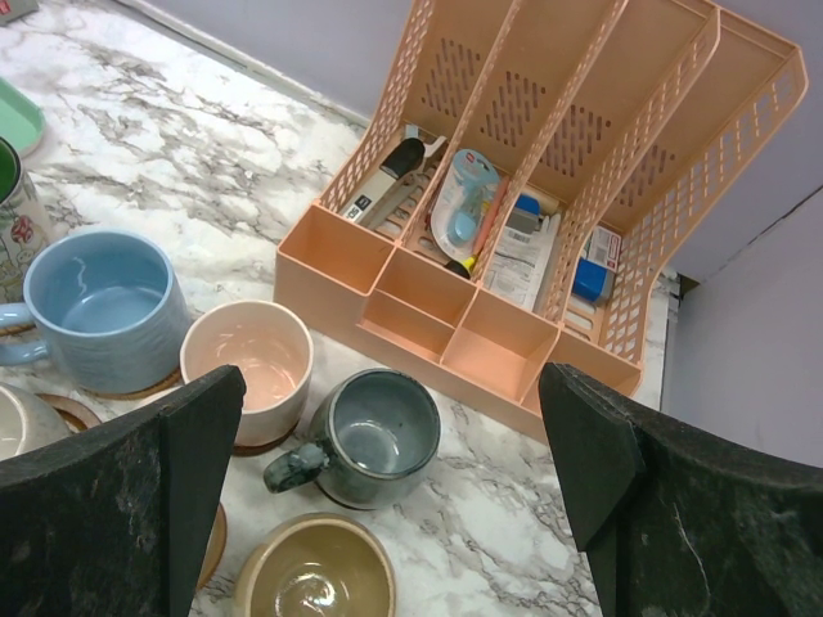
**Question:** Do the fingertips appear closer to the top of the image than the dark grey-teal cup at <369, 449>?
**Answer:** yes

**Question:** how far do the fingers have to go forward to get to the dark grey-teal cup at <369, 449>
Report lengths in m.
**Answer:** 0.099

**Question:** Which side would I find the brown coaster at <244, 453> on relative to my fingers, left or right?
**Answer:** left

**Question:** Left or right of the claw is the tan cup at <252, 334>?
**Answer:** left

